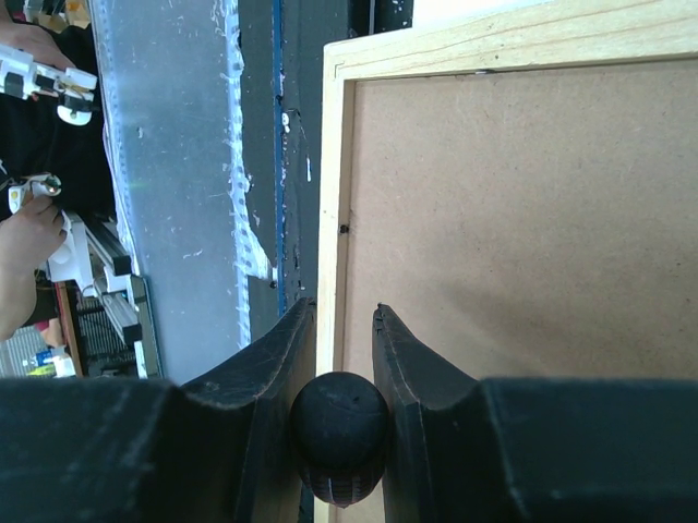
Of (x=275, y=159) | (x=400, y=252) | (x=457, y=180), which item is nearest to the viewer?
(x=457, y=180)

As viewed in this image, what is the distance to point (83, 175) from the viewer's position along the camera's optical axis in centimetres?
81.6

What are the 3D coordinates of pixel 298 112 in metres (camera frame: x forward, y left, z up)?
(0.230, 0.028, 0.080)

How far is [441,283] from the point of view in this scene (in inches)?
6.38

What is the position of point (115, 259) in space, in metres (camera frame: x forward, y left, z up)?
(0.619, 0.344, 0.002)

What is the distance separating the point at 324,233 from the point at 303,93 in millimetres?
78

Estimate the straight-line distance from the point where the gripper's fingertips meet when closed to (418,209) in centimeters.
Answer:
5.0

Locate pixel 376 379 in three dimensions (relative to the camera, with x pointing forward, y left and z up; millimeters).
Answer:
(121, -7, -34)

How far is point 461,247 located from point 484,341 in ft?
0.112

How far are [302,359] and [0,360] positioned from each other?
10.437ft

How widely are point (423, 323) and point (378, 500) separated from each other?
0.372ft

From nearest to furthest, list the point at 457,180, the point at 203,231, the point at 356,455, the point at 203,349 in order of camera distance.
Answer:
the point at 356,455
the point at 457,180
the point at 203,231
the point at 203,349

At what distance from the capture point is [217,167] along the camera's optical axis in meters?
0.321

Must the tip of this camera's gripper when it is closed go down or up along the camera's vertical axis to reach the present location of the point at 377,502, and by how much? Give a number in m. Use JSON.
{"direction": "down", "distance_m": 0.110}

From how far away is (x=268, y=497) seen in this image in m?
0.070

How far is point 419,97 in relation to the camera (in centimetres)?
15.5

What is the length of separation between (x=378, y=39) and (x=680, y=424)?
158 millimetres

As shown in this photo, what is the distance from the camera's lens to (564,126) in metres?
0.117

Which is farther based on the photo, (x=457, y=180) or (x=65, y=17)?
(x=65, y=17)

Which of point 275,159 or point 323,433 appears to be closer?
point 323,433

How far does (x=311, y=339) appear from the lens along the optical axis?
0.133 metres

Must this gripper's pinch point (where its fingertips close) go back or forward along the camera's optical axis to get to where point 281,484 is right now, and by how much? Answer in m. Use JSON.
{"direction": "back", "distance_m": 0.067}

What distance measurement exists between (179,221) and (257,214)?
0.561 ft

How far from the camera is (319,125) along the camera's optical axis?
0.219 meters

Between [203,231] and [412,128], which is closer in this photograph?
[412,128]

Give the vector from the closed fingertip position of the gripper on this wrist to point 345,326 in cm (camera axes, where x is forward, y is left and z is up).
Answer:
(6.7, 0.0, -1.5)

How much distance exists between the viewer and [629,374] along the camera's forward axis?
0.114 metres
